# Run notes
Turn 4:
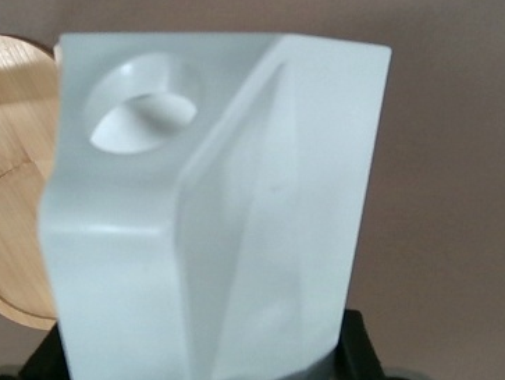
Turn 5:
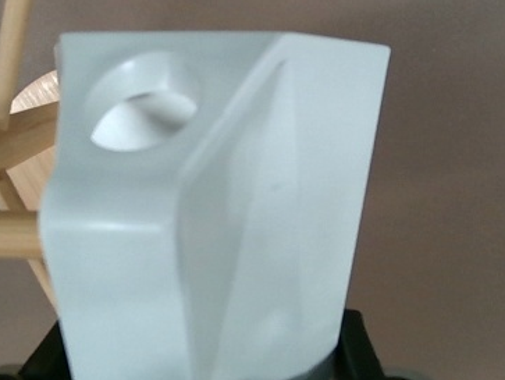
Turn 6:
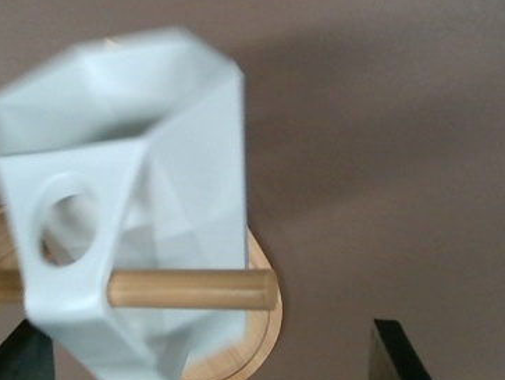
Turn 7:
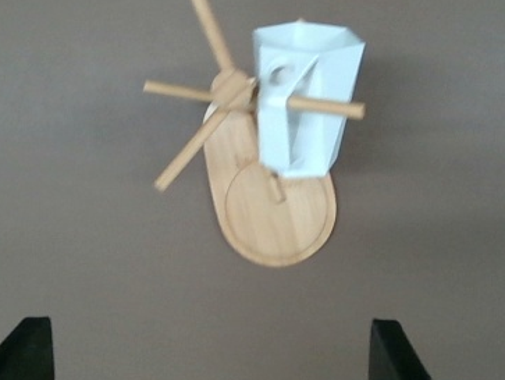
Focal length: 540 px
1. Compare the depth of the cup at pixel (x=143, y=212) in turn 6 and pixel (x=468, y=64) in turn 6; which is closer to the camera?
The cup at pixel (x=143, y=212) in turn 6
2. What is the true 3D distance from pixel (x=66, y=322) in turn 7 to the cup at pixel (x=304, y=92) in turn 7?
0.450 metres
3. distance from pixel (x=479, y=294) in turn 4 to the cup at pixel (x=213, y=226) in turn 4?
0.383 metres
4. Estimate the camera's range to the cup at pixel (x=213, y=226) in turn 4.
0.121 metres
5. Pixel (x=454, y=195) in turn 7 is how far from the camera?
0.624 metres
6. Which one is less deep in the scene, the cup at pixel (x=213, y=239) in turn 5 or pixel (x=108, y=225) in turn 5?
Pixel (x=108, y=225) in turn 5
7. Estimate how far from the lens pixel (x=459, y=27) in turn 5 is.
0.371 metres
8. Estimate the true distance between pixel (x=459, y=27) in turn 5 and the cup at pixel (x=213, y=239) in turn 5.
0.332 metres
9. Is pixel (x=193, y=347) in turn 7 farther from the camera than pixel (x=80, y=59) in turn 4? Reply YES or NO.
YES
